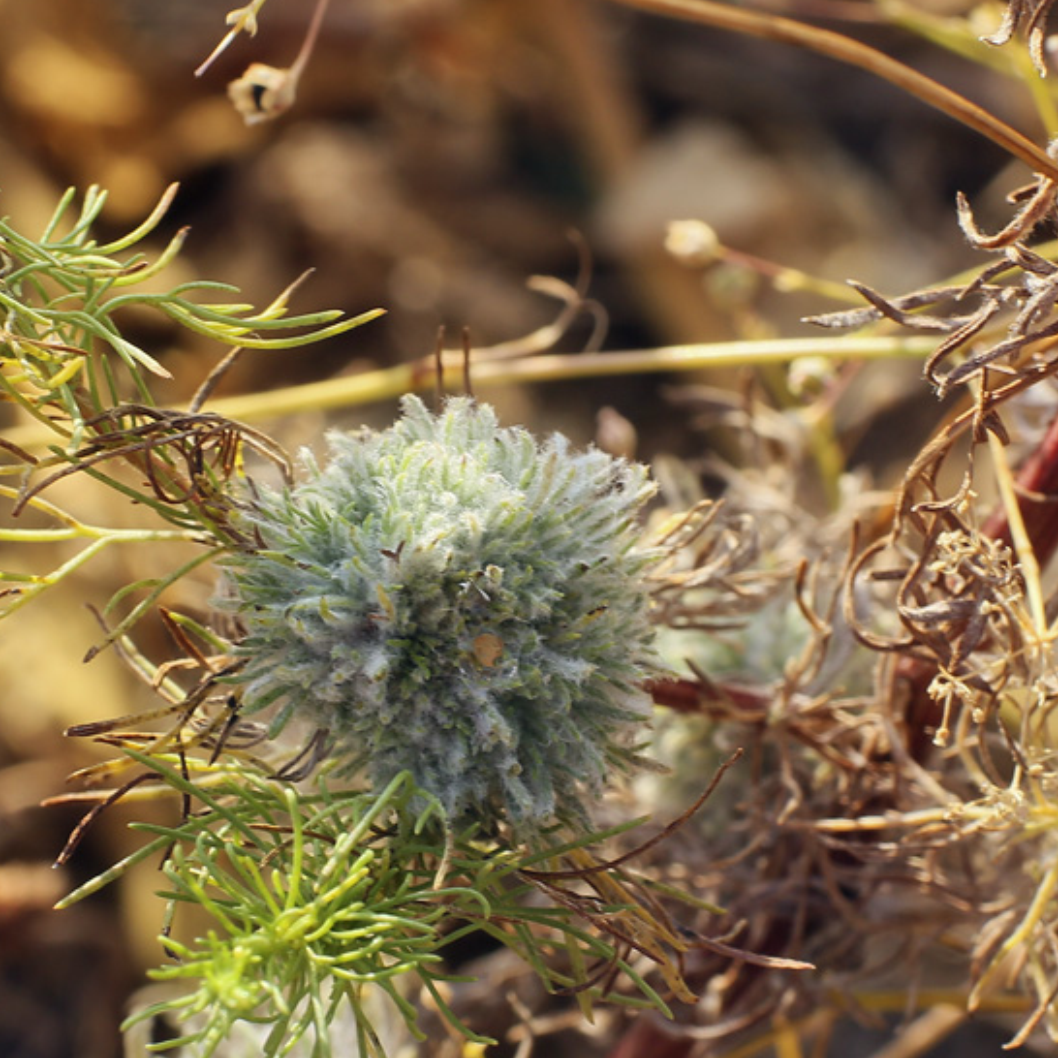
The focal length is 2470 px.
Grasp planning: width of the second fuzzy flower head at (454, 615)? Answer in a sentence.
I'd say 0.8 in.
